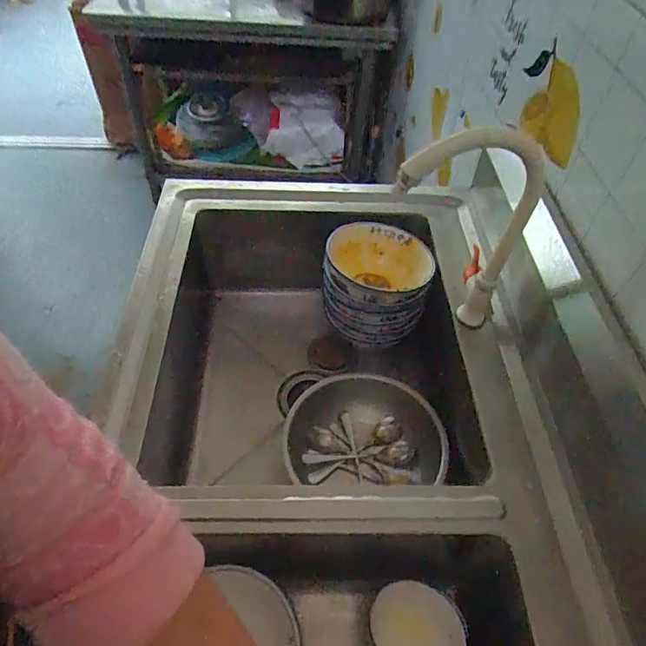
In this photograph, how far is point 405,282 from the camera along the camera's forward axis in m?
0.861

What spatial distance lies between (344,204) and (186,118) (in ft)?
3.929

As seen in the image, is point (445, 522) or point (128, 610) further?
point (445, 522)

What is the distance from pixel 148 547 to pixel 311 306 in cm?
69.2

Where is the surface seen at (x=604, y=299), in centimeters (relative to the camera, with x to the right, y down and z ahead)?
(35.9, -2.9, 62.6)

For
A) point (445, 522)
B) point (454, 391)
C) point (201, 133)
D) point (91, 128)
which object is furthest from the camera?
point (91, 128)

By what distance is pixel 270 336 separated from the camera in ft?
3.170

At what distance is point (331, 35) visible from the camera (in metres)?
1.455

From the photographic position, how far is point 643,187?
1.817 ft

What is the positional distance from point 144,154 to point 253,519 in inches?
66.42

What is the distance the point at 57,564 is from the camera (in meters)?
0.287

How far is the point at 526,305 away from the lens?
0.675 metres

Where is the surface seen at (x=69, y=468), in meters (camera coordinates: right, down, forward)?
(-0.144, 0.082, 0.278)

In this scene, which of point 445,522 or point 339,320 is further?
point 339,320

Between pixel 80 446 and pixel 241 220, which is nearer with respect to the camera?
pixel 80 446

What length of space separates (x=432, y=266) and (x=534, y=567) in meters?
0.455

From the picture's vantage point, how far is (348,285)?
763 mm

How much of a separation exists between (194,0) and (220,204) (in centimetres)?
106.0

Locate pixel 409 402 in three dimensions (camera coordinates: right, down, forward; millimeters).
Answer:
(143, 131, 812)

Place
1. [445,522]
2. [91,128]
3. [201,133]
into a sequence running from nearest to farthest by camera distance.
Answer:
[445,522]
[201,133]
[91,128]

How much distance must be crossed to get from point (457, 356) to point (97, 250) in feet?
5.206

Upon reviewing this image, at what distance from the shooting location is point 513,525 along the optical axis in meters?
0.531

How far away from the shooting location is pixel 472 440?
2.518 feet
